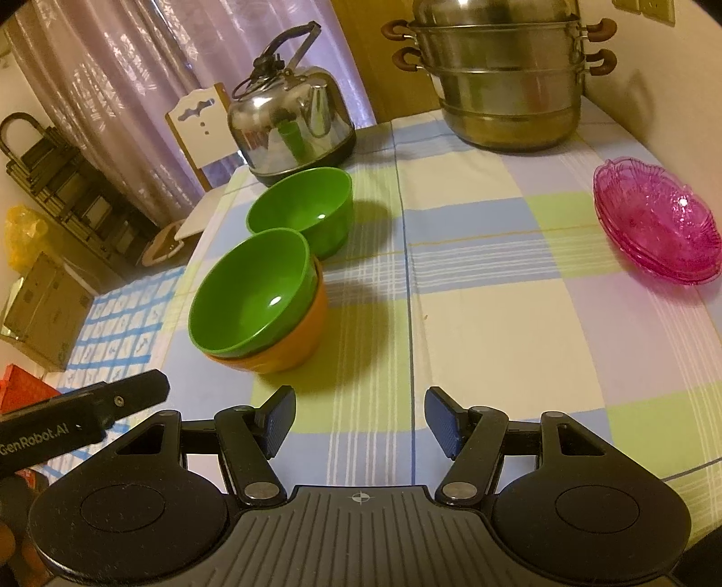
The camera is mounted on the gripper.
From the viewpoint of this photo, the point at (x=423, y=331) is 34.5 cm away.
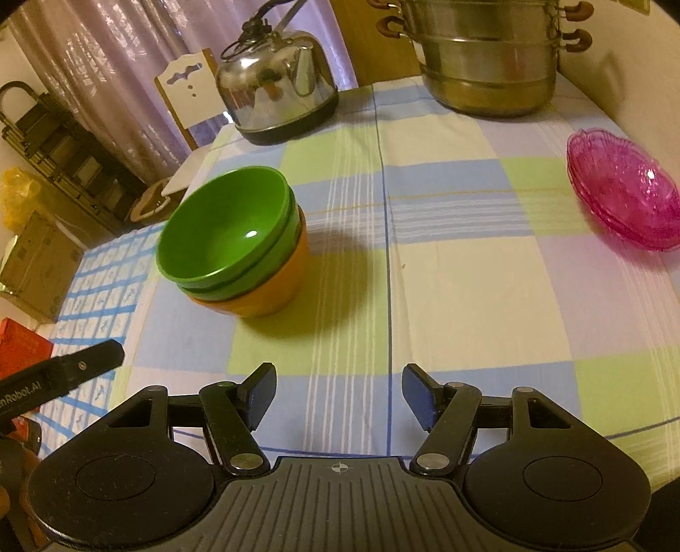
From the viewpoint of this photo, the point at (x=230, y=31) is 109.5 cm away.
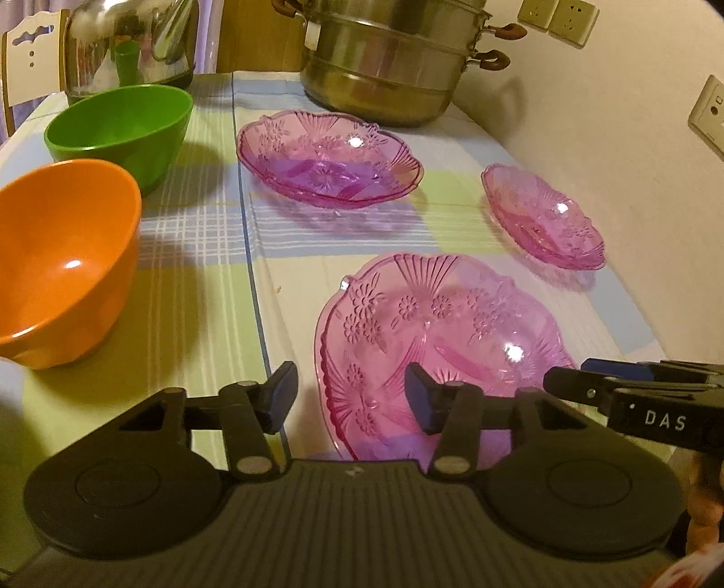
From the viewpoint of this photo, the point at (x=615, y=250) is 38.4 cm away.
